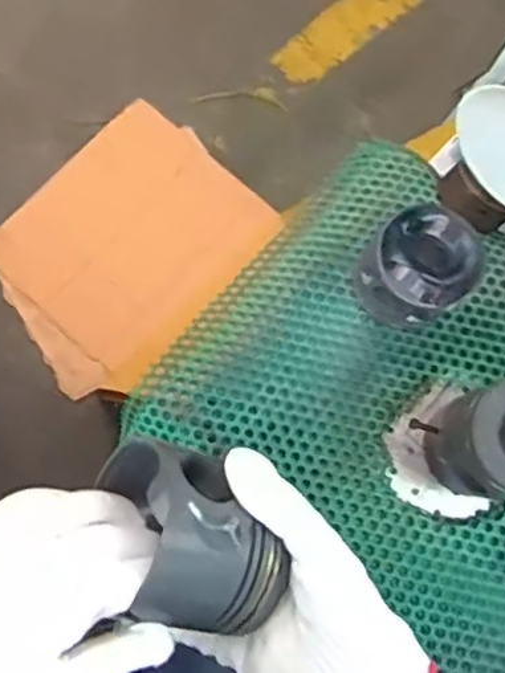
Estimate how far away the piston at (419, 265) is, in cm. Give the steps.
Endpoints: (465, 220), (370, 315)
Actual span ≈ 11.6 cm
Span in pixels = √((465 - 370)² + (315 - 220)²) = 134 px
Focal length ≈ 770 px
Distance from the camera = focal length × actual span / span in pixels = 770 × 11.6 / 134 = 66.7 cm
